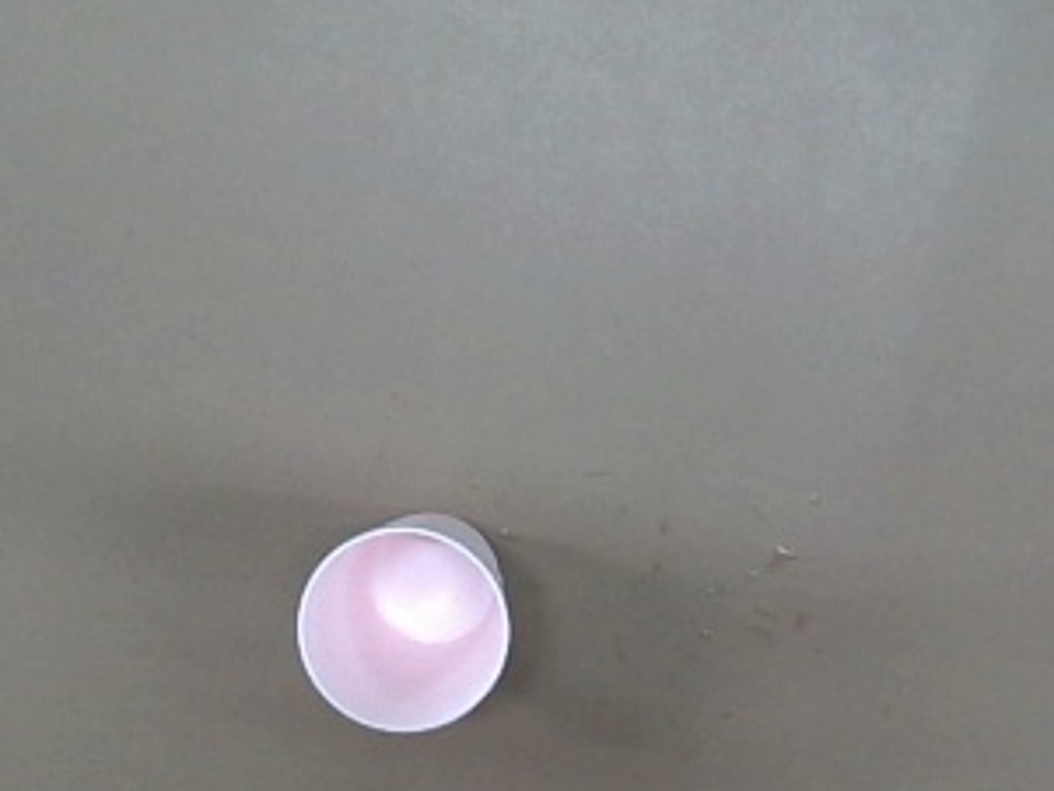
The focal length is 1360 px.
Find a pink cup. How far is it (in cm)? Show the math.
Pixel: (400, 617)
Endpoints: (307, 661), (503, 595)
Size in the image = √((503 - 307)² + (661 - 595)²) = 207 px
Actual size ≈ 8.6 cm
Distance = focal length · actual size / size in the image = 1360 · 8.6 / 207 = 56.5 cm
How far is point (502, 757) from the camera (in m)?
0.58
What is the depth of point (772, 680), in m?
0.57
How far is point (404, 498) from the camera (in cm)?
56.4
